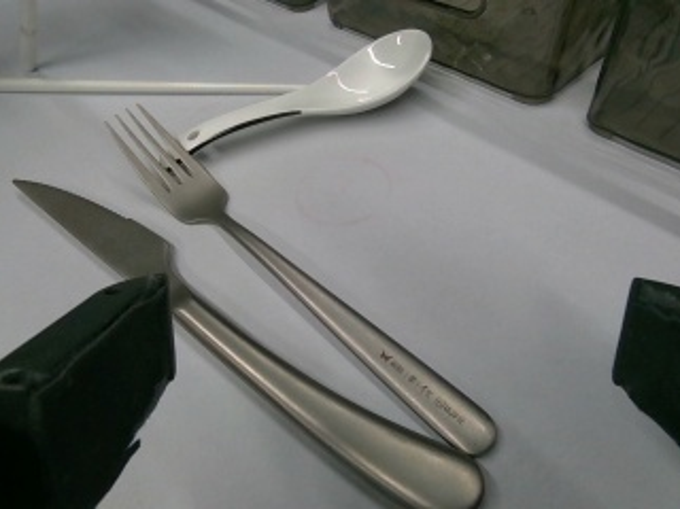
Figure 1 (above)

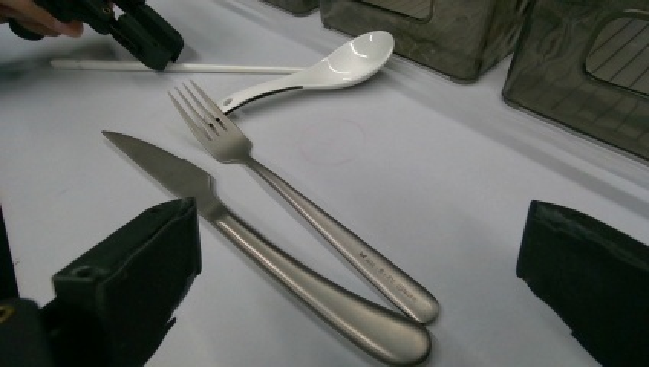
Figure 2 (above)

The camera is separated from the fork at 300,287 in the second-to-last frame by 6.2 inches.
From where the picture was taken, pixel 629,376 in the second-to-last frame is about 3.1 inches away.
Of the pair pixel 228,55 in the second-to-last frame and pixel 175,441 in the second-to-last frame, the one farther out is pixel 228,55 in the second-to-last frame.
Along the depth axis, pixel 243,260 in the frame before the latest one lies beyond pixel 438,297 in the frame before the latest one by 0.9 inches.
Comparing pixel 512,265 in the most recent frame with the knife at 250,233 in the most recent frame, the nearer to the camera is pixel 512,265 in the most recent frame.
